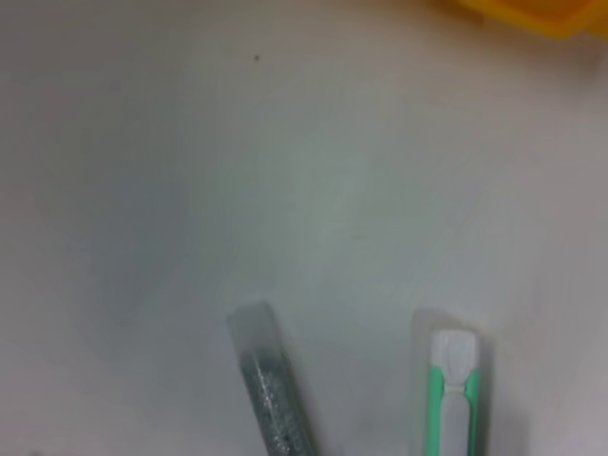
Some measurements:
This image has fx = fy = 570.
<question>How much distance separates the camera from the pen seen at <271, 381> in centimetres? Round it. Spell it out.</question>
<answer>Nineteen centimetres.</answer>
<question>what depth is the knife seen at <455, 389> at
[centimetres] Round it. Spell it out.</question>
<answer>Eighteen centimetres.</answer>
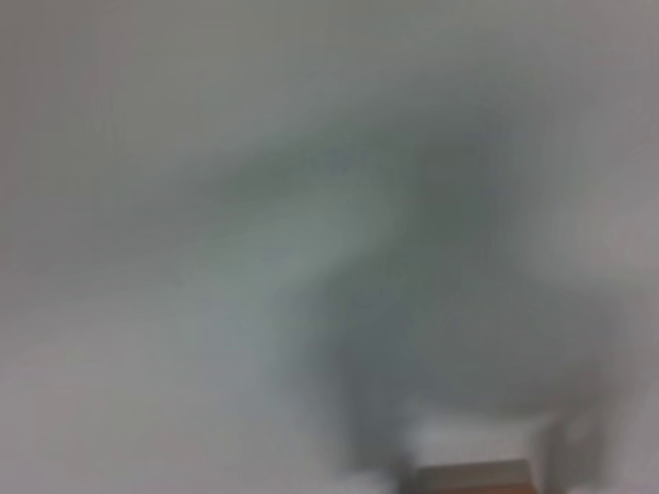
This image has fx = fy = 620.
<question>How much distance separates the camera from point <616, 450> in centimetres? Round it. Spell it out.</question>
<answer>Eighteen centimetres.</answer>
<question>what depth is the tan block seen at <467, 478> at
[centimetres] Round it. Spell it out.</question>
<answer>Eighteen centimetres.</answer>
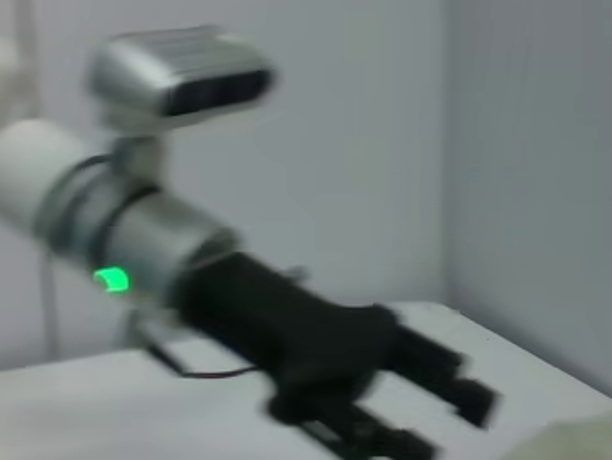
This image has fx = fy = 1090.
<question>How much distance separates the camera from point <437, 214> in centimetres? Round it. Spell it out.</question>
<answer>One hundred two centimetres.</answer>
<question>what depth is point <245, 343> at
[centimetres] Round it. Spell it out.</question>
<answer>Fifty-four centimetres.</answer>
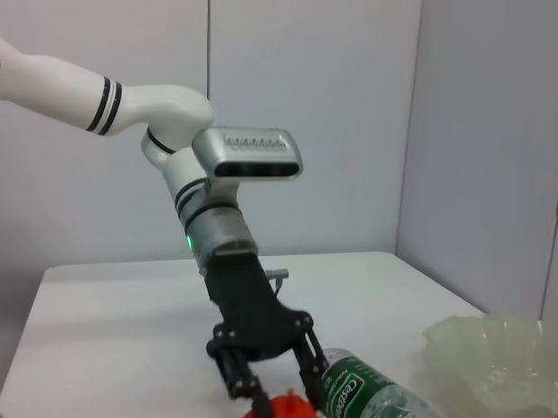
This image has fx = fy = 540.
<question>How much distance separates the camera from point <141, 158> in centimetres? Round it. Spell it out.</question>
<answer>Eighty-seven centimetres.</answer>
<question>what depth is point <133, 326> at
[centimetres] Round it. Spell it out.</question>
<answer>Sixty-seven centimetres.</answer>
